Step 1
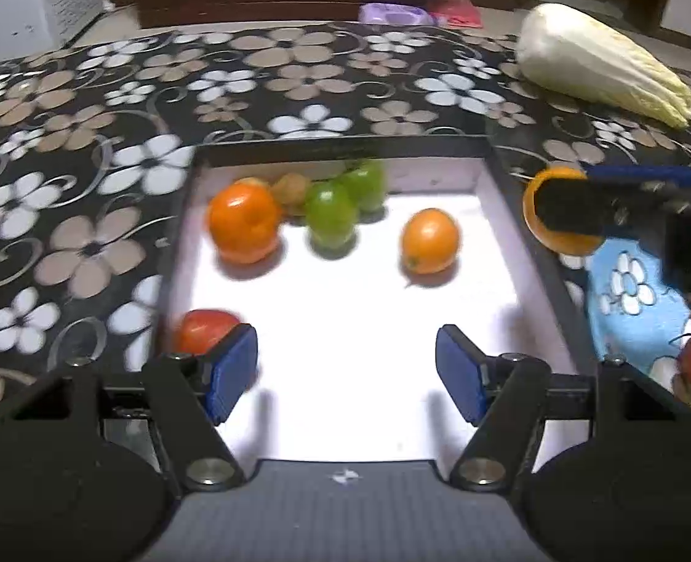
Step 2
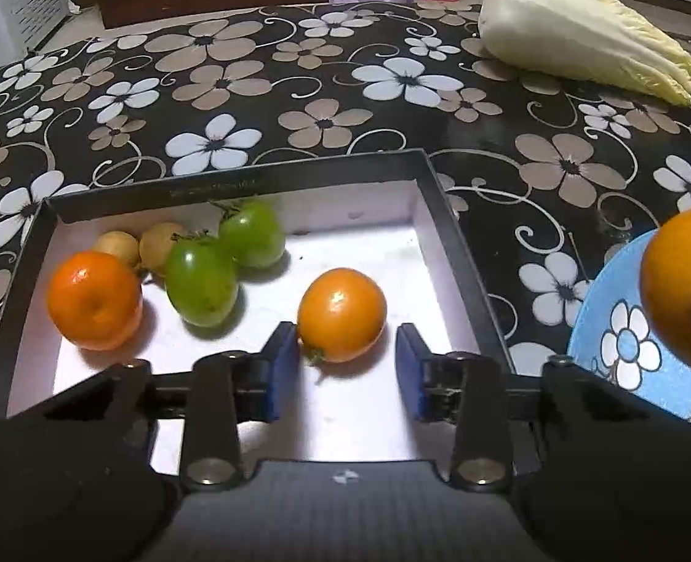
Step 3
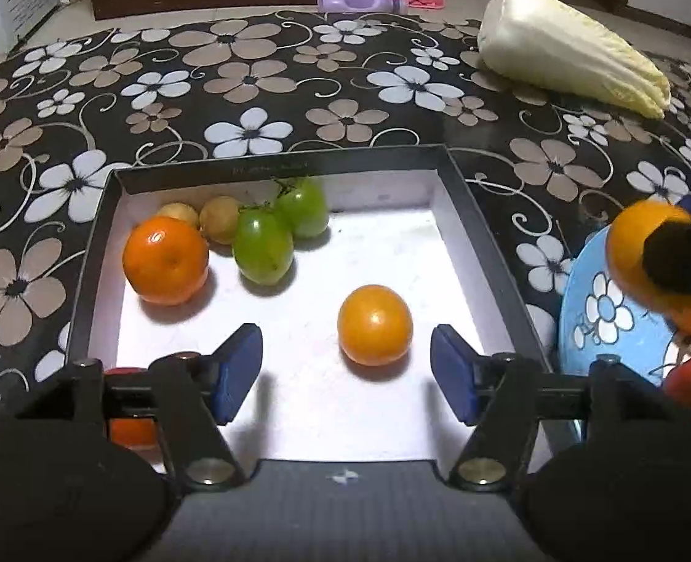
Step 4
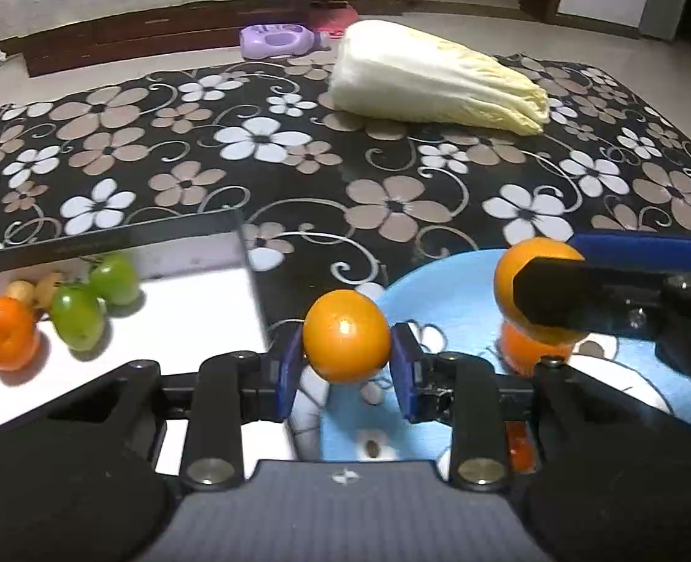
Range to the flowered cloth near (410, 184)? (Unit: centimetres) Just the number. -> 33.4
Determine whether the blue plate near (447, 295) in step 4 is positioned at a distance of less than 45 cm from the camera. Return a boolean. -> true
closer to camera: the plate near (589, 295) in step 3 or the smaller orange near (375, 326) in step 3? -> smaller orange
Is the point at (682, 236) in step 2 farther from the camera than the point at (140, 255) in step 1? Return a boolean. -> false
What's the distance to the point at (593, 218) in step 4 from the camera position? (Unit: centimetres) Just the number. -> 32.5
